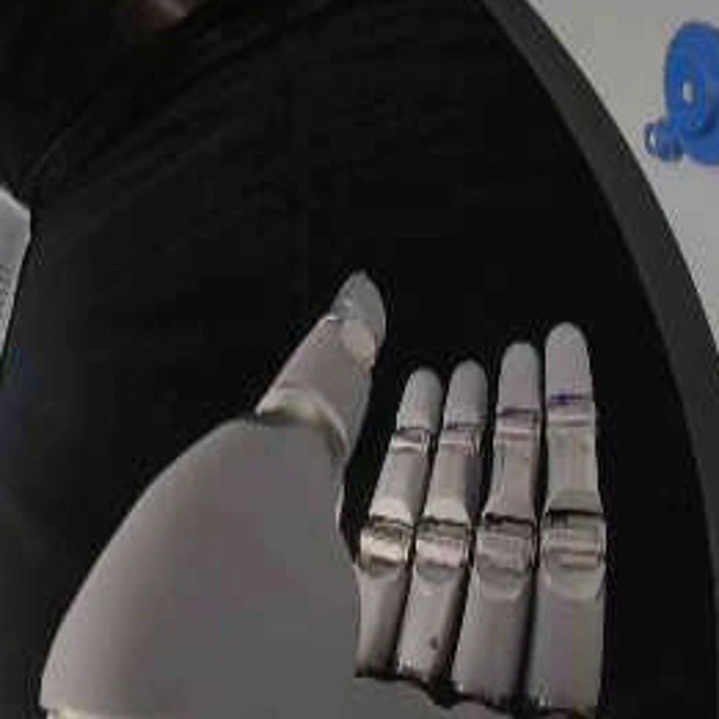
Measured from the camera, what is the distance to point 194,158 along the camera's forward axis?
3.173 ft

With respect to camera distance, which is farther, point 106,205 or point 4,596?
point 106,205

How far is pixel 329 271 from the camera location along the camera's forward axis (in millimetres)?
720

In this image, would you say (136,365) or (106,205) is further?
(106,205)

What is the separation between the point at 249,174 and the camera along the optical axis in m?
0.875

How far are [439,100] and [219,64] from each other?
76.3cm

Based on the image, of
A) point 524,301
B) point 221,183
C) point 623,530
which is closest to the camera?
point 623,530

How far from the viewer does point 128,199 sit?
1.015 meters

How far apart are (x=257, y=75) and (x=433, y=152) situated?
620 millimetres

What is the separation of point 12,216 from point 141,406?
1250 mm

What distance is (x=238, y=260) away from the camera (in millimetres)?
794

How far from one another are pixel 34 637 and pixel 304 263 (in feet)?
3.465

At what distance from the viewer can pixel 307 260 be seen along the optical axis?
743mm

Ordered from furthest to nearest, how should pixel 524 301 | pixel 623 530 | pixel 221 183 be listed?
pixel 221 183 > pixel 524 301 > pixel 623 530

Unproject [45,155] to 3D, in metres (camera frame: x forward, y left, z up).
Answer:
(1.129, 1.220, 0.744)

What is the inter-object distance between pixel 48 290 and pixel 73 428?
0.541 m

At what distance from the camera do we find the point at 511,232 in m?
0.655

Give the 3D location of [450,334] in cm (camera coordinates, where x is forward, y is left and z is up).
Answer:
(62.1, -15.1, 3.6)

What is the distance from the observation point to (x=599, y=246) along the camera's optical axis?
607 millimetres

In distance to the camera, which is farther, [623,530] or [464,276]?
[464,276]

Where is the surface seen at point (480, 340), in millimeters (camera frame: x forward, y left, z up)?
(606, -199, 30)

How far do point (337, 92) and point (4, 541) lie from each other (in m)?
1.427

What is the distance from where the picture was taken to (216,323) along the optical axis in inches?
29.71
